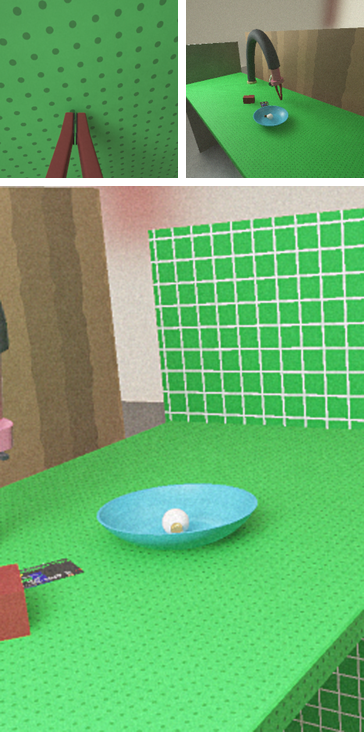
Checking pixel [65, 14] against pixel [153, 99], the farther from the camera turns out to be pixel [153, 99].
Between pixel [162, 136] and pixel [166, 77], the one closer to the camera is pixel [166, 77].
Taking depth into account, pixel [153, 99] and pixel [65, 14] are 9.4cm apart.
